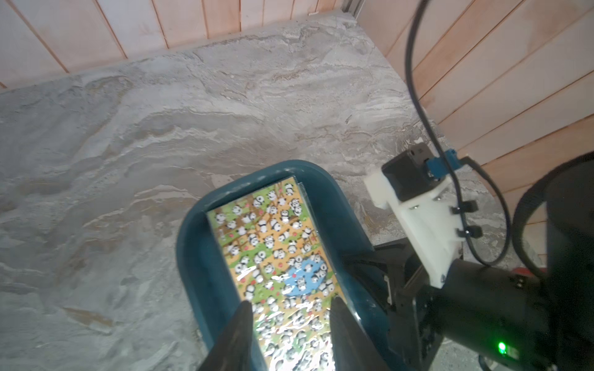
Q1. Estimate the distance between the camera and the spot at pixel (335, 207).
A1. 22.7 centimetres, roughly.

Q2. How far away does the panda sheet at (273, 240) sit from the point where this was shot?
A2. It's about 20.5 centimetres away.

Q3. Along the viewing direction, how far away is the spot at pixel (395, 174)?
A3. Looks like 15.3 centimetres.

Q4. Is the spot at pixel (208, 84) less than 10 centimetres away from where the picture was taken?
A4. no

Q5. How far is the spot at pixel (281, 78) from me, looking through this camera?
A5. It's about 35.5 centimetres away.

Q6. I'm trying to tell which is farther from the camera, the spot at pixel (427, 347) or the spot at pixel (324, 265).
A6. Farther: the spot at pixel (324, 265)

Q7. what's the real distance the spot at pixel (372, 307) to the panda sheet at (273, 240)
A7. It comes to 12.6 centimetres.

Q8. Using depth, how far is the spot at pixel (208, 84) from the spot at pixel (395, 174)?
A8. Just about 29.6 centimetres.

